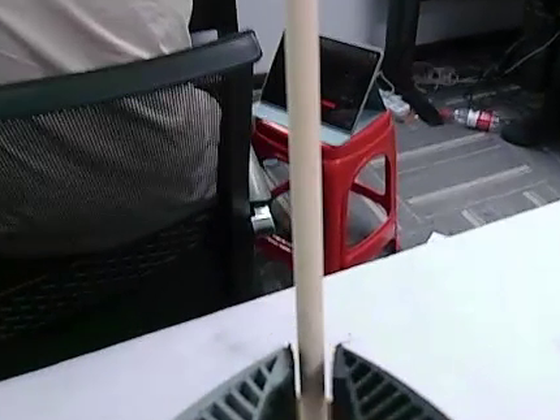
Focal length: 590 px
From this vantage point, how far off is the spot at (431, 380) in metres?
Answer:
That's 0.418 metres.
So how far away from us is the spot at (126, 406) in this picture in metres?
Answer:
Close to 0.412 metres.
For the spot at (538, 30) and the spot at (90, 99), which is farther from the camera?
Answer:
The spot at (538, 30) is more distant.
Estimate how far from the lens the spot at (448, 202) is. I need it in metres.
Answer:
1.703 metres.
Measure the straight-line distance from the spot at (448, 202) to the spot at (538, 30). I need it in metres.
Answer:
The distance is about 0.805 metres.
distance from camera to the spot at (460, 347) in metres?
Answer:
The camera is 0.437 metres from the spot at (460, 347).
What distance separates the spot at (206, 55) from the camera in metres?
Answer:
Roughly 0.514 metres.
